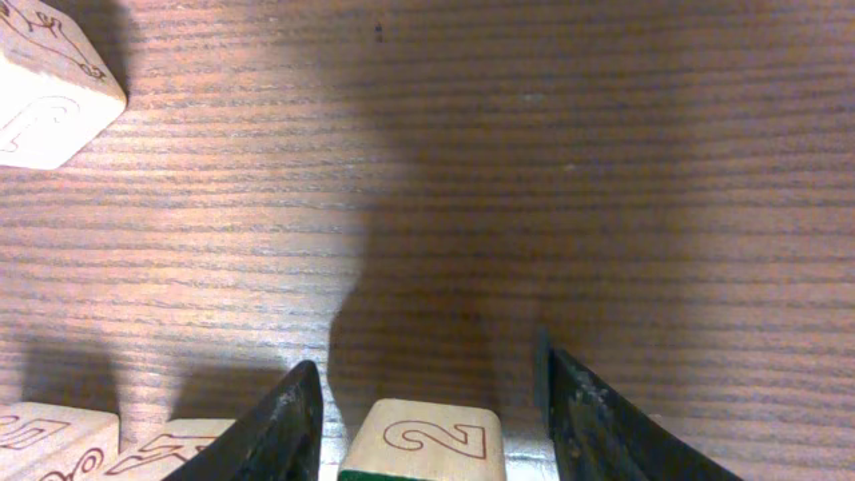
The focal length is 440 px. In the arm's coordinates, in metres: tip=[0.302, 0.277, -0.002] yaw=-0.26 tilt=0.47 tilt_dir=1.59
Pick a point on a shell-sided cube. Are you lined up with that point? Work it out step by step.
Shell-sided cube: at (63, 99)
Going straight down, the gripper lands at: (422, 397)
Error right in the picture ~ -0.078 m
Error up in the picture ~ 0.064 m
Picture right, in the arm's axes = (cos(yaw), sin(yaw)) = (cos(-0.26), sin(-0.26)) = (0.966, -0.257)
Picture up, in the arm's axes = (-sin(yaw), cos(yaw)) = (0.257, 0.966)
Move = error right * picture right + error up * picture up = -0.078 * (0.966, -0.257) + 0.064 * (0.257, 0.966) = (-0.059, 0.082) m
Goal = tip + move = (0.302, 0.277) + (-0.059, 0.082) = (0.243, 0.359) m
Distance to move = sqrt((-0.059)**2 + 0.082**2) = 0.101 m
Lined up (within 0.02 m)? 0.101 >= 0.02, so no
